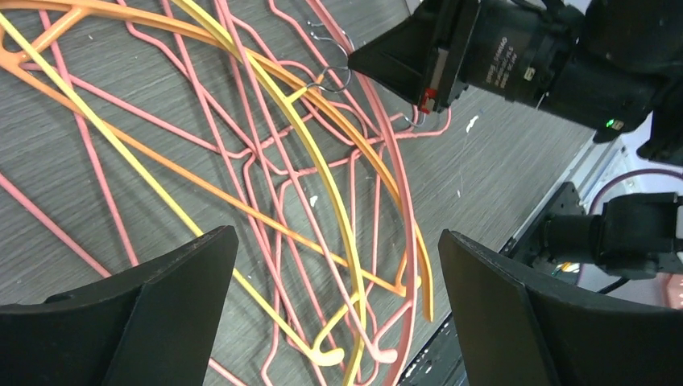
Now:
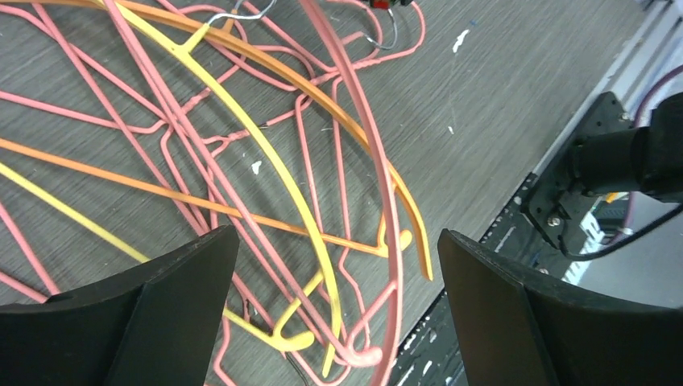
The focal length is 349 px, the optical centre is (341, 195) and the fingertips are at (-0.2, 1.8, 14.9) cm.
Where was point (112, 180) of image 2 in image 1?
[206, 189]
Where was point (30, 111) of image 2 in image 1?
[145, 123]
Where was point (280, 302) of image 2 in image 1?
[316, 321]
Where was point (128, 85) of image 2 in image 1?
[228, 114]
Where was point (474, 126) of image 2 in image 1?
[475, 193]
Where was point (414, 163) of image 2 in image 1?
[429, 216]
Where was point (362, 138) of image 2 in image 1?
[395, 190]
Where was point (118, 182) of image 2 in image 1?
[211, 191]
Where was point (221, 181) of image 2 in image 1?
[287, 207]
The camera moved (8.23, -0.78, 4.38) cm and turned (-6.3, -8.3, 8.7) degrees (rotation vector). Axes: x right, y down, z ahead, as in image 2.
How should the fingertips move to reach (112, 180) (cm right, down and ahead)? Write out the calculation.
Match in image 1: (206, 189)
Lens distortion: small
With the camera's turn undone = (206, 189) rotated by (6.3, 8.3, -8.7) degrees = (259, 168)
Disparity in x = 259 − 112 = 147 px
Pixels from centre = 259 − 341 = -82 px
Depth = (focal length × move right − pixels from centre × move ahead) / disparity = (349 × 8.23 − (-82) × 4.38) / 147 = (2872.27 − (-359.16)) / 147 = 3231.43 / 147 = 22.0 cm
Right of the camera ≈ -14.6 cm
Down from the camera ≈ -0.9 cm
Offset = (right, down, depth) − fingertips = (-14.6, -0.9, 22.0) − (-0.2, 1.8, 14.9) = (-14.4, -2.7, 7.1) cm
Between the fingers? no
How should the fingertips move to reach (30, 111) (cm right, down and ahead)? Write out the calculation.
Match in image 1: (145, 123)
Lens distortion: small
With the camera's turn undone = (145, 123) rotated by (6.3, 8.3, -8.7) degrees = (192, 114)
Disparity in x = 192 − 30 = 162 px
Pixels from centre = 192 − 341 = -149 px
Depth = (focal length × move right − pixels from centre × move ahead) / disparity = (349 × 8.23 − (-149) × 4.38) / 162 = (2872.27 − (-652.62)) / 162 = 3524.89 / 162 = 21.8 cm
Right of the camera ≈ -19.7 cm
Down from the camera ≈ -5.3 cm
Offset = (right, down, depth) − fingertips = (-19.7, -5.3, 21.8) − (-0.2, 1.8, 14.9) = (-19.5, -7.1, 6.9) cm
Between the fingers? no
